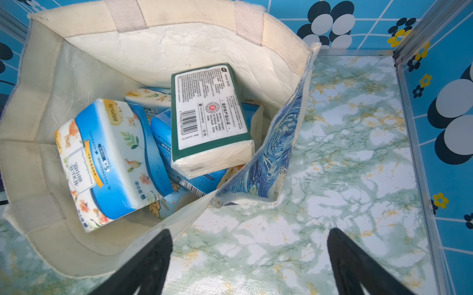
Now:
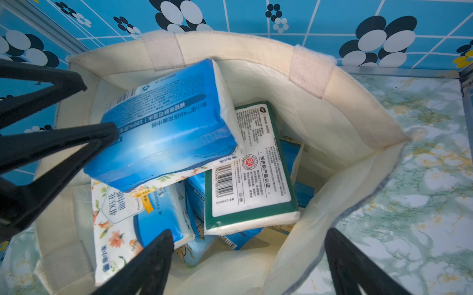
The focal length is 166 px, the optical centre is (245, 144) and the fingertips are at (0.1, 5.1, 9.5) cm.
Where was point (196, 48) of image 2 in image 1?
[156, 10]
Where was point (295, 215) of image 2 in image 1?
[251, 143]
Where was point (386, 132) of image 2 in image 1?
[300, 53]
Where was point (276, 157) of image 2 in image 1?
[235, 103]
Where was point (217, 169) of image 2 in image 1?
[182, 114]
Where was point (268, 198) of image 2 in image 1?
[228, 131]
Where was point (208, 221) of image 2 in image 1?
[175, 154]
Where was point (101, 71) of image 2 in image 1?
[64, 31]
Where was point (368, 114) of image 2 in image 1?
[290, 45]
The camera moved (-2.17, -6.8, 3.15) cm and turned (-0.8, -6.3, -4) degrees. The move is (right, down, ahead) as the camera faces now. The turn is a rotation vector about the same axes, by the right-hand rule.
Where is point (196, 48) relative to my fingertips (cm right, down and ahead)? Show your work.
In image 1: (156, 10)
Lens distortion: small
Corrected for the turn = (156, 10) rotated by (0.8, 6.3, 4) degrees = (186, 8)
Disparity in y = 8 - 48 = -40 px
Pixels from centre = 8 - 144 = -136 px
Depth = (focal length * move down - pixels from centre * move ahead) / disparity = (166 * (-6.8) - (-136) * 3.15) / (-40) = (-1128.8 - (-428.4)) / (-40) = -700.4 / (-40) = 17.5 cm
Right of the camera: about -5.3 cm
Down from the camera: about -9.4 cm
Offset = (right, down, depth) - fingertips = (-5.3, -9.4, 17.5) - (0.1, 5.1, 9.5) = (-5.4, -14.5, 8.0) cm
Between the fingers? no
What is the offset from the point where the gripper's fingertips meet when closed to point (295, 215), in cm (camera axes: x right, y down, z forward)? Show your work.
In image 1: (251, 143)
Lens distortion: small
Corrected for the turn = (251, 143) rotated by (0.8, 6.3, 4) degrees = (270, 142)
Disparity in y = 142 - 215 = -73 px
Pixels from centre = 142 - 144 = -2 px
Depth = (focal length * move down - pixels from centre * move ahead) / disparity = (166 * (-6.8) - (-2) * 3.15) / (-73) = (-1128.8 - (-6.3)) / (-73) = -1122.5 / (-73) = 15.4 cm
Right of the camera: about 4.6 cm
Down from the camera: about 6.2 cm
Offset = (right, down, depth) - fingertips = (4.6, 6.2, 15.4) - (0.1, 5.1, 9.5) = (4.5, 1.1, 5.9) cm
Between the fingers? no
